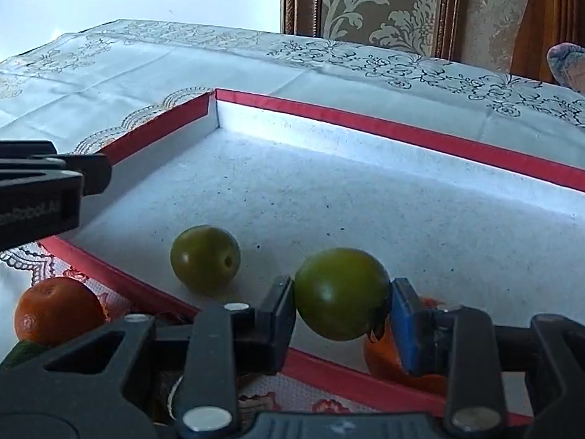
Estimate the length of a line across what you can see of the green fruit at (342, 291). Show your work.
True span ≈ 2.9 cm
Opposite edges: (342, 248), (342, 341)
Span in the image = 341 - 248 = 93 px
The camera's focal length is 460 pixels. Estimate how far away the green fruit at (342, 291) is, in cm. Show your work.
Depth = focal length * true span / span in the image = 460 * 2.9 / 93 = 14.3 cm
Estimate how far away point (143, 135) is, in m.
0.30
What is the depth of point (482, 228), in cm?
27.4
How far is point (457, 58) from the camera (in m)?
1.14
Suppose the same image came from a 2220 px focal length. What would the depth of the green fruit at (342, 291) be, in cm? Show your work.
Depth = focal length * true span / span in the image = 2220 * 2.9 / 93 = 69.2 cm
